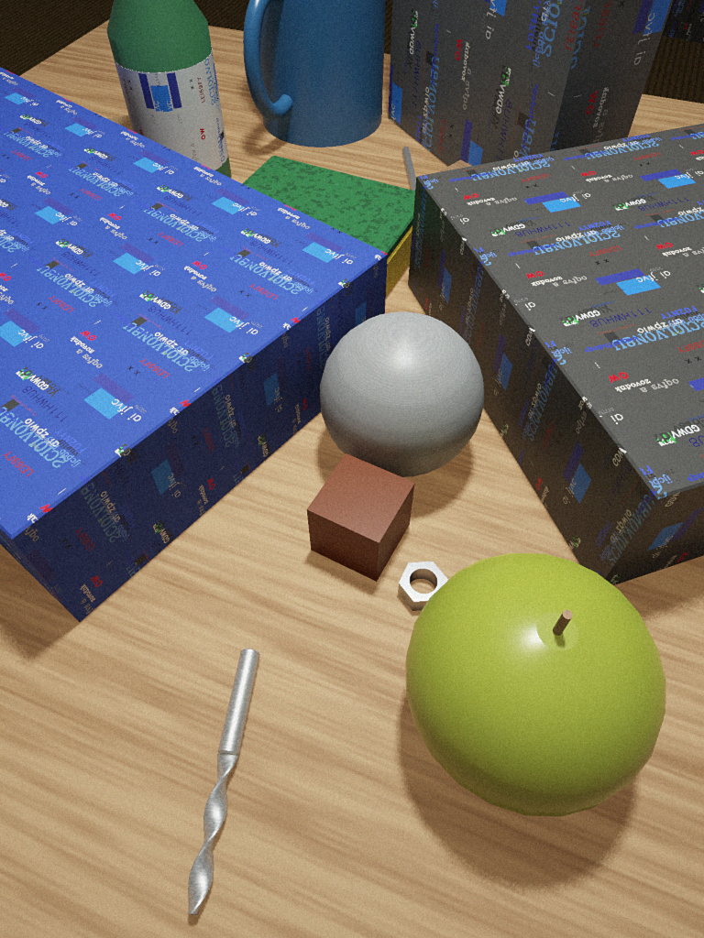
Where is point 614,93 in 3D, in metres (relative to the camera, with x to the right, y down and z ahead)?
(0.139, -0.199, 0.346)

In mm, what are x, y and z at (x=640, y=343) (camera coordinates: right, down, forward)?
(106, -46, 240)

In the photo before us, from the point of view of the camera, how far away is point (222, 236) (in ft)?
0.936

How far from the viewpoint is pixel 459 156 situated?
422 mm

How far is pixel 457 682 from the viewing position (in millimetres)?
171

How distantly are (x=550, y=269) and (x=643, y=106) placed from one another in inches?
12.77

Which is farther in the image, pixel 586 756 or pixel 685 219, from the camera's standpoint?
pixel 685 219

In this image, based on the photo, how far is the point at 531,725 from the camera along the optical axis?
0.161 meters

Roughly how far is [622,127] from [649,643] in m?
0.314

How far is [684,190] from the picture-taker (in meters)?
0.302

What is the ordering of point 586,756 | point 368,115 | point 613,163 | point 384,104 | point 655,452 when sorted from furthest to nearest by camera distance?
point 384,104
point 368,115
point 613,163
point 655,452
point 586,756

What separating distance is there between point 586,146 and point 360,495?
22.3 centimetres

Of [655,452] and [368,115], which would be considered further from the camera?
[368,115]

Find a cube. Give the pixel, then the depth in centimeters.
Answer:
[360, 516], 23.6 centimeters

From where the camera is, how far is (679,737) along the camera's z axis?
0.218 meters

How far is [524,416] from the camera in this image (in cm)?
26.9

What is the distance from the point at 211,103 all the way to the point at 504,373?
9.87 inches

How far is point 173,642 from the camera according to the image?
238 millimetres
